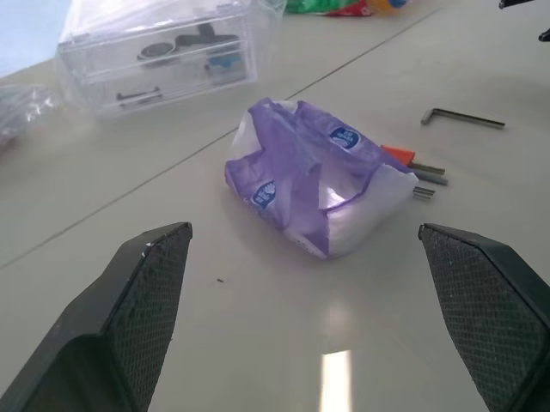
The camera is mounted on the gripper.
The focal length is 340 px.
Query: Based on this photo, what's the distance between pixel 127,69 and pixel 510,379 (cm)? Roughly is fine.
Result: 44
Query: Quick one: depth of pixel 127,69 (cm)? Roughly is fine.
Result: 39
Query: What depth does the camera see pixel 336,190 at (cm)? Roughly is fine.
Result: 23
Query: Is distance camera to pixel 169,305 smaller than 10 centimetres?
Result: yes
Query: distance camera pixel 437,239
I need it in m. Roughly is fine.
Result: 0.09
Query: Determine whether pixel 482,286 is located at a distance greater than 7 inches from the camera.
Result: no
